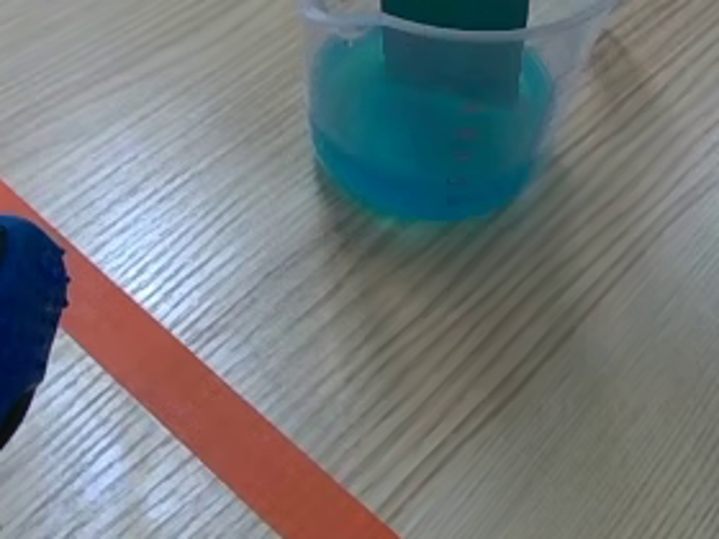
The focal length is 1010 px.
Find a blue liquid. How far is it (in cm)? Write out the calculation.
Location: (419, 142)
Edge pixels: (311, 114), (543, 143)
Size in pixels = √((543 - 311)² + (143 - 114)²) = 234 px
True size ≈ 6.8 cm
Depth = focal length × true size / size in pixels = 1010 × 6.8 / 234 = 29.4 cm
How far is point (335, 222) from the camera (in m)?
0.308
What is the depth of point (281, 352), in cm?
27.8
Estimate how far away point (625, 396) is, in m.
0.276
